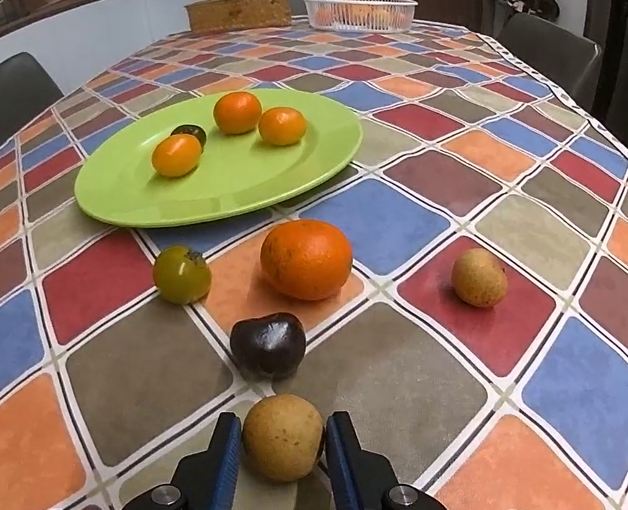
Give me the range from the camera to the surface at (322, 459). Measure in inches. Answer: Approximately 4.8 inches.
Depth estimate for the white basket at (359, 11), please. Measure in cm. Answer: Approximately 69.1 centimetres.
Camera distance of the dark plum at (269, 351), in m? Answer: Approximately 0.137 metres.
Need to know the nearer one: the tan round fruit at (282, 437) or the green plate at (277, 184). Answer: The tan round fruit.
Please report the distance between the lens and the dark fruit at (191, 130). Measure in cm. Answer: Approximately 27.3 centimetres.
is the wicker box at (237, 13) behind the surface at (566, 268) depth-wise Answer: Yes.
